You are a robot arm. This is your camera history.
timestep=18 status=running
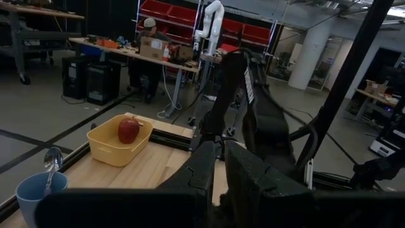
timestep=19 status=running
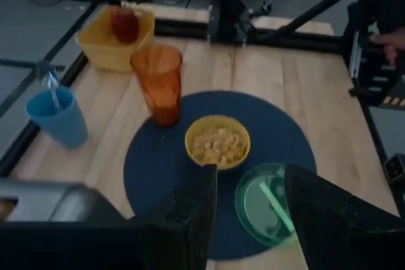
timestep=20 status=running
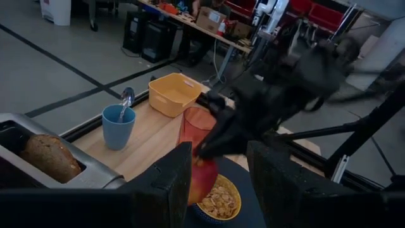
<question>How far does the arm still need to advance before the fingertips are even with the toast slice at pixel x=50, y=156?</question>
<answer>About 5.2 inches.</answer>
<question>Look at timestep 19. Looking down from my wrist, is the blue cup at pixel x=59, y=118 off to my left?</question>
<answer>yes</answer>
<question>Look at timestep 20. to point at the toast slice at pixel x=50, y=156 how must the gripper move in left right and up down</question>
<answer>8.2 inches left and 3.3 inches down, then it's aligned.</answer>
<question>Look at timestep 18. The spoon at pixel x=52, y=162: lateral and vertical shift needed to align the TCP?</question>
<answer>Adjust 12.5 inches left and 6.8 inches down.</answer>
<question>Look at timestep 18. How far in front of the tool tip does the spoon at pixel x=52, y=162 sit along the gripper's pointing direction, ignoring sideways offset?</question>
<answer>Estimated 10.0 inches.</answer>
